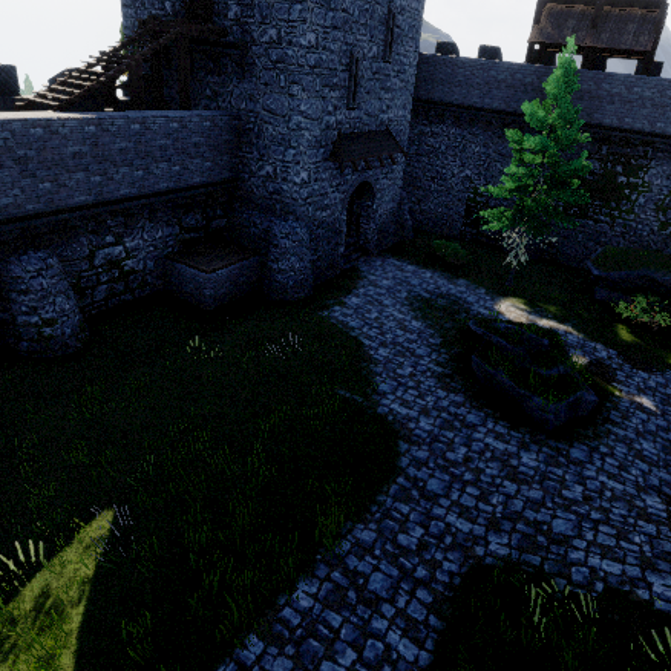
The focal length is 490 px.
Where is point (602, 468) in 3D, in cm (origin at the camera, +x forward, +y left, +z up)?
(1204, -669, -325)

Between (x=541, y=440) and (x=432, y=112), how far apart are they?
22728mm

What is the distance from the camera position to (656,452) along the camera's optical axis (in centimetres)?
1301

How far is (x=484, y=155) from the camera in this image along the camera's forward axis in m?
27.8

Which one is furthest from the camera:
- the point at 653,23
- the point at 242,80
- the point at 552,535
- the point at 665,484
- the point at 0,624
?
the point at 653,23

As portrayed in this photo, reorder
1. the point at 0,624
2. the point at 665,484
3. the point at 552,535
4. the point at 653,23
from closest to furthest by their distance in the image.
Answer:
the point at 0,624
the point at 552,535
the point at 665,484
the point at 653,23

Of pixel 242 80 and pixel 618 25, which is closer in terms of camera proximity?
pixel 242 80

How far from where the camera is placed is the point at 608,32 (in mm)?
22145

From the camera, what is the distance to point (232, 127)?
19154mm

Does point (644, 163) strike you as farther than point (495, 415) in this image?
Yes

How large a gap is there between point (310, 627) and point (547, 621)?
4.07 m

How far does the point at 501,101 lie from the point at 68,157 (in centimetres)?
2188

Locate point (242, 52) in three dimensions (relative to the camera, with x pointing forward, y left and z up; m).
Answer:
(17.69, 3.43, 10.64)

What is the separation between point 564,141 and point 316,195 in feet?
34.3

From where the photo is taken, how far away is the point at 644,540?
9.66 metres

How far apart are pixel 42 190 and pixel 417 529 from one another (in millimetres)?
13403

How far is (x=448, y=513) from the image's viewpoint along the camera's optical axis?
11.1 metres

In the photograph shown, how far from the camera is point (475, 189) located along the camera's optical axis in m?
28.9

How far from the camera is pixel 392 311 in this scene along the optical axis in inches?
778

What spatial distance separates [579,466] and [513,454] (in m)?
1.59

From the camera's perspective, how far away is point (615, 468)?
12.1 metres

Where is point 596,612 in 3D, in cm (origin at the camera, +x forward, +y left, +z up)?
(856, -450, -466)

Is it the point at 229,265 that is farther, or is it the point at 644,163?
the point at 644,163
